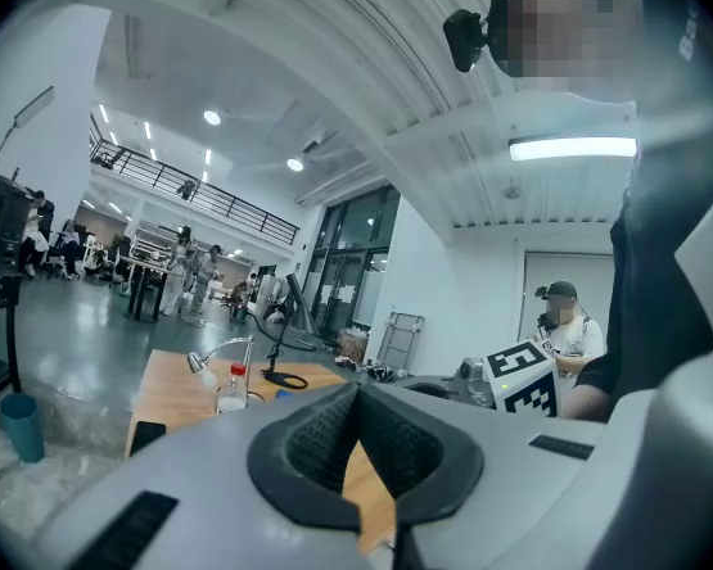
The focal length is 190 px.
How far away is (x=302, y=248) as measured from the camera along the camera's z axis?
18.787 feet

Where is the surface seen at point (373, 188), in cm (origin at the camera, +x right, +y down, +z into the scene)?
(46.5, -271.8, 510.6)

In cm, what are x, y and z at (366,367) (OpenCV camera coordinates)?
(17.4, 140.5, 311.3)

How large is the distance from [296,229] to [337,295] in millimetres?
2833

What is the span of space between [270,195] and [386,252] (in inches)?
164.64

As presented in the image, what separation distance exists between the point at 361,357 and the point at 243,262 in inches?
191.38

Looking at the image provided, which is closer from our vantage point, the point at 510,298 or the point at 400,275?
the point at 510,298

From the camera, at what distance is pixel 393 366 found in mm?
3043

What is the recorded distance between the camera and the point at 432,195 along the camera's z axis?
91.65 inches

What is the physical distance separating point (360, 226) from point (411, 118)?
377.6cm

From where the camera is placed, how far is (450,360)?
2.561 meters

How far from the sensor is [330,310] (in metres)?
5.026

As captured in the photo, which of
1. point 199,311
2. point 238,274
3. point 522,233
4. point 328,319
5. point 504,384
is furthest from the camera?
point 238,274

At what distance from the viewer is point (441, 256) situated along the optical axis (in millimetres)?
3149

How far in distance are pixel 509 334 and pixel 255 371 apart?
2.892 m

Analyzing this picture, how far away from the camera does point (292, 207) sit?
609.9 centimetres

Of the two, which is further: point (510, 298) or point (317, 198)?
point (317, 198)

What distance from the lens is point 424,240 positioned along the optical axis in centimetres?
343.7

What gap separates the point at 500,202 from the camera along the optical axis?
205.9cm

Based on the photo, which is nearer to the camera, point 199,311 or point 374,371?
point 374,371

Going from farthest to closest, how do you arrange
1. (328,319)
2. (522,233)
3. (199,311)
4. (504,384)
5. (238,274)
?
(238,274), (328,319), (199,311), (522,233), (504,384)

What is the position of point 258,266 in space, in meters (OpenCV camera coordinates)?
(-3.249, -0.635, 6.058)

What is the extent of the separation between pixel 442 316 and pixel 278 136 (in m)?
5.491
